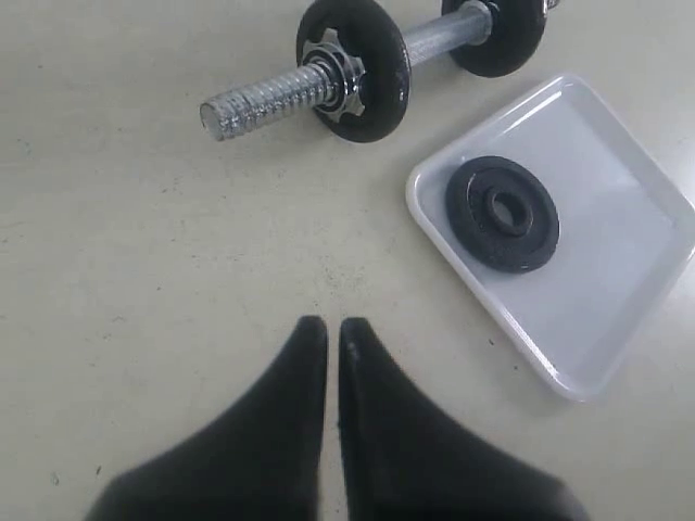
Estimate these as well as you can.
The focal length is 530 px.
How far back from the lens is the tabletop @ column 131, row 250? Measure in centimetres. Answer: 29.5 centimetres.
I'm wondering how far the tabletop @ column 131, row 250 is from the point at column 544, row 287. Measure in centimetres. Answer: 28.1 centimetres.
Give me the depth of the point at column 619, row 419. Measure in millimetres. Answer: 365 millimetres.
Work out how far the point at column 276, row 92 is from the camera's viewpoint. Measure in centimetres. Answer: 30.1 centimetres.
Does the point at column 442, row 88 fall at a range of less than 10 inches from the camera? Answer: No.
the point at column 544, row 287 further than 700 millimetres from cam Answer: No.
